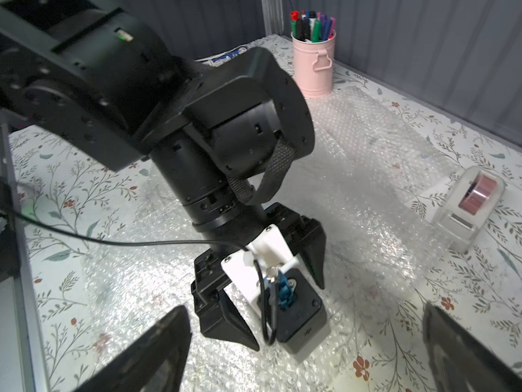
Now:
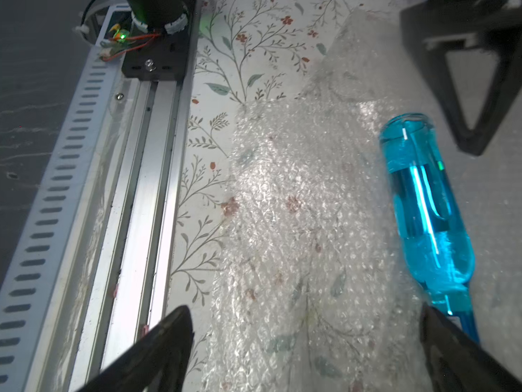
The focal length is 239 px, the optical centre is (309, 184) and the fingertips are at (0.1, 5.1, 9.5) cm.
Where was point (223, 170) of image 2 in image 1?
[86, 317]
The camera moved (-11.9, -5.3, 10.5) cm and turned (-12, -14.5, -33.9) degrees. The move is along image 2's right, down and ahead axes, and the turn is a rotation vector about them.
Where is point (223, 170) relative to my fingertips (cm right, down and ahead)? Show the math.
Same point in image 1: (86, 317)
Lens distortion: small
With the camera's turn undone = (86, 317) rotated by (12, 14.5, 33.9) degrees = (168, 145)
Parallax in x = 168 - 223 = -55 px
Pixels from centre = 168 - 309 = -141 px
Depth = (focal length × move right - pixels from centre × move ahead) / parallax = (239 × (-11.9) - (-141) × 10.5) / (-55) = (-2844.1 - (-1480.5)) / (-55) = -1363.6 / (-55) = 24.8 cm
Right of the camera = (x - centre x) × depth / focal length = (223 - 309) × 24.8 / 239 = -8.9 cm
Down from the camera = (y - centre y) × depth / focal length = (170 - 184) × 24.8 / 239 = -1.5 cm
Offset = (right, down, depth) - fingertips = (-8.9, -1.5, 24.8) - (0.1, 5.1, 9.5) = (-9.0, -6.6, 15.3) cm
Between the fingers? no
